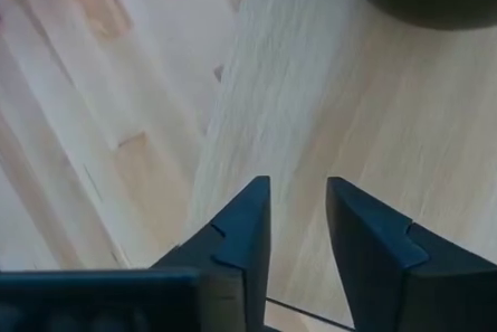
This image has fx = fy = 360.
Gust hitting the shelf board at pixel 454,153 on its centre-facing side: would it move left or right in the photo?
Answer:
right
Would a gripper entering from the right border of the photo reach the shelf board at pixel 454,153 sooner than one entering from the left border?
Answer:
yes
